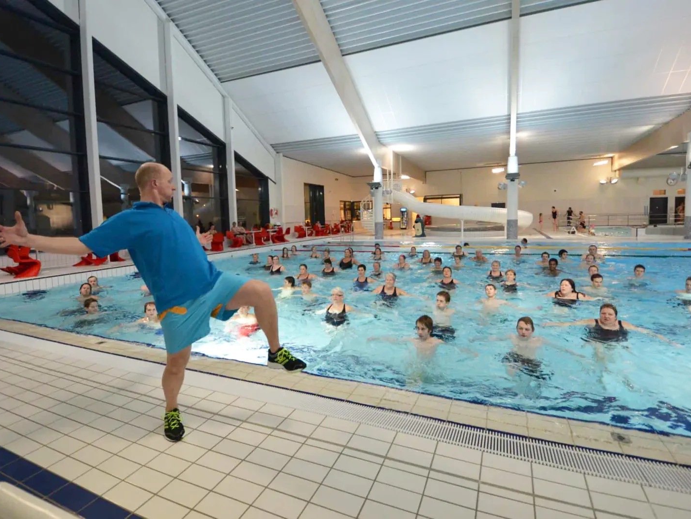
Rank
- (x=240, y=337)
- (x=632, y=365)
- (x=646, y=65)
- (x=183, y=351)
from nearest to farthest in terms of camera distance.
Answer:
(x=183, y=351) → (x=632, y=365) → (x=240, y=337) → (x=646, y=65)

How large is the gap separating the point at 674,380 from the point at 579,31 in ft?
33.5

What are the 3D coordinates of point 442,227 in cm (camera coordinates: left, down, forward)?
(-508, -167, 2105)

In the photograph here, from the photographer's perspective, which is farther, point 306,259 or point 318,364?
point 306,259

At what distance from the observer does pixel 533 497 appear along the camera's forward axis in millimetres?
1579

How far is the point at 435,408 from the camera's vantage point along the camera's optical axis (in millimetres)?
2387

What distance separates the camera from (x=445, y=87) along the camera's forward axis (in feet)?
42.6

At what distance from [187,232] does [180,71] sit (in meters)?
13.8

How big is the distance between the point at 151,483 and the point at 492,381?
2.87 metres

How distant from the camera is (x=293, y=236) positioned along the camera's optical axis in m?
19.3

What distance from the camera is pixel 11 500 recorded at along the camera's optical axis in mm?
776

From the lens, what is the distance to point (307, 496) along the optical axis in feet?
5.35

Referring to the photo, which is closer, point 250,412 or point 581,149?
point 250,412

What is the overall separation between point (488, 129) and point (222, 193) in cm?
1063

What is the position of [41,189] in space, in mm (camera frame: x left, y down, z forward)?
(7474, -1728, 9883)

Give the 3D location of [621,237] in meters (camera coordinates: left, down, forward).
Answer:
(-9.56, -0.75, 13.97)

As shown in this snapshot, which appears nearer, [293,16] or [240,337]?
[240,337]

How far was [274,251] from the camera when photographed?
1380 cm

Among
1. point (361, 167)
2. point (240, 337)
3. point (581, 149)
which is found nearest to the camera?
point (240, 337)

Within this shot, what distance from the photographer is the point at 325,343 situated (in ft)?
16.0

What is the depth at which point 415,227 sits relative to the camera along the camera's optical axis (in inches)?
695

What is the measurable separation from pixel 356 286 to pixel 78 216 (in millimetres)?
8027

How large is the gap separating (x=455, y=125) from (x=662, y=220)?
15.3 m
